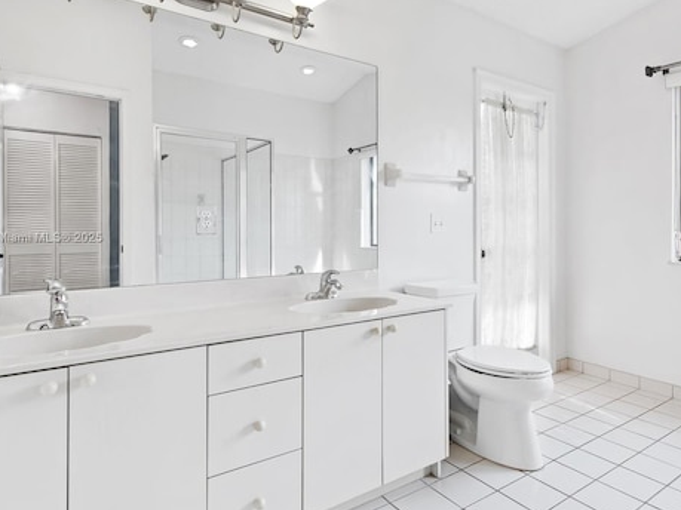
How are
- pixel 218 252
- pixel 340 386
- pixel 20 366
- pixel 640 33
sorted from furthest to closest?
pixel 640 33, pixel 218 252, pixel 340 386, pixel 20 366

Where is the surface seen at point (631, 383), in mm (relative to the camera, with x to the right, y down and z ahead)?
(2014, 888, 2805)

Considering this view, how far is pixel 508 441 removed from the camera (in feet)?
6.42

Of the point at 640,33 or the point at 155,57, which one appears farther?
the point at 640,33

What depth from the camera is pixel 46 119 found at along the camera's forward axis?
61.2 inches

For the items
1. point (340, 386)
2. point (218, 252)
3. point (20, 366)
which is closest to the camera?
point (20, 366)

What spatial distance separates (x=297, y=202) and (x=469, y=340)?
1203 mm

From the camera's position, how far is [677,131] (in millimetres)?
2517

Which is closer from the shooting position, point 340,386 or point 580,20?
point 340,386

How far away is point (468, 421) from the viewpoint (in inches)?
84.7

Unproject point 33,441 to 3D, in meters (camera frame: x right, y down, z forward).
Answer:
(-0.73, 0.45, 1.14)

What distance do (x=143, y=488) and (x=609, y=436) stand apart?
2.17 meters

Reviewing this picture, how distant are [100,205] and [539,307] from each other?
279 centimetres

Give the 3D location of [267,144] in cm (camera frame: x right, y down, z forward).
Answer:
(-32, -50, 198)

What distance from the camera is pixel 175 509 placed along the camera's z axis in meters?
1.31

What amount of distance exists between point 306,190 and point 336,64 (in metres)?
0.64

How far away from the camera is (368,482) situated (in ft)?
5.48

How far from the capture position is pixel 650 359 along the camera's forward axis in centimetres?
270

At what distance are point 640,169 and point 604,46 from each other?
0.94 metres

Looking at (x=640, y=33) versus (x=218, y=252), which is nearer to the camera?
(x=218, y=252)

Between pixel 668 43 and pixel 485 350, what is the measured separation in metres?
2.29

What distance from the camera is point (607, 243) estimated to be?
114 inches

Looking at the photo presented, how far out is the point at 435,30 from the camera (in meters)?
2.39
